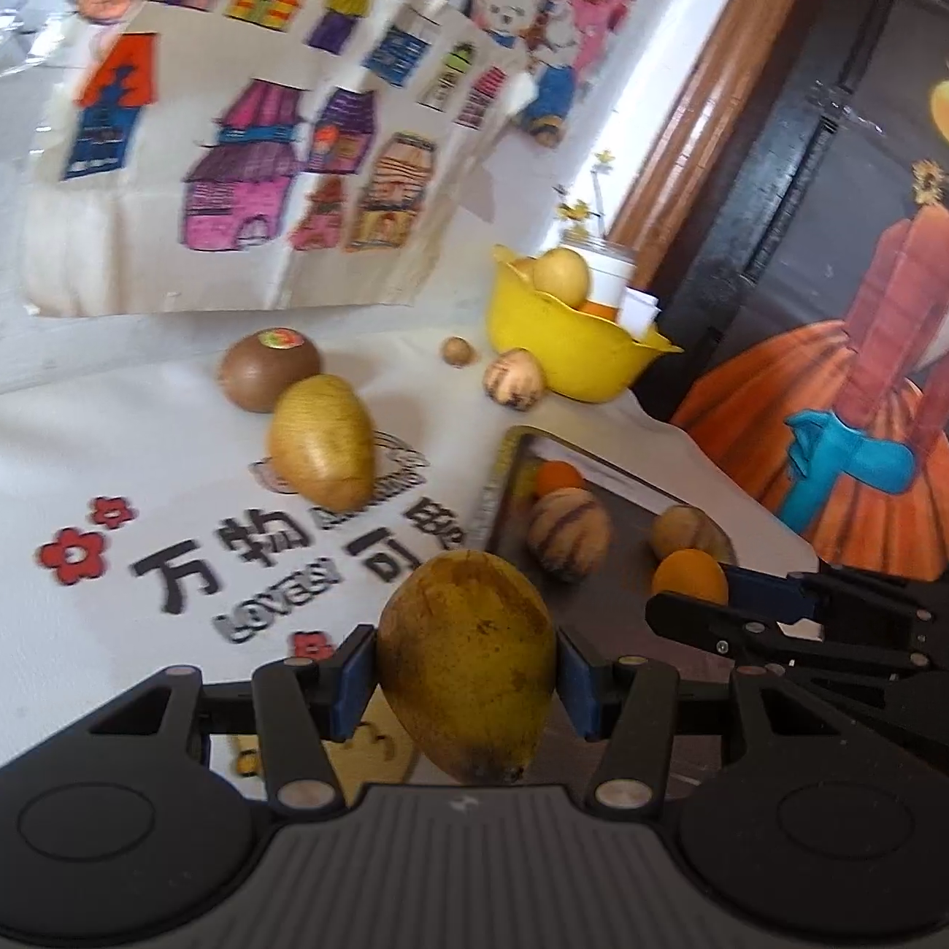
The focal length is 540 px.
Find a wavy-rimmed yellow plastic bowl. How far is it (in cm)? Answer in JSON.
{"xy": [570, 351], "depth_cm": 48.6}
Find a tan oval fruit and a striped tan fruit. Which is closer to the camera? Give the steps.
Tan oval fruit: at (323, 442), depth ≈ 24.1 cm
Striped tan fruit: at (568, 533), depth ≈ 28.9 cm
Compare the depths: 24.1 < 28.9
Answer: tan oval fruit
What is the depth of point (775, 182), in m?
0.623
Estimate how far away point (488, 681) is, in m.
0.124
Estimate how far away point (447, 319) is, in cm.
56.6
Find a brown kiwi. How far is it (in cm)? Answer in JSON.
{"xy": [269, 366], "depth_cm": 28.0}
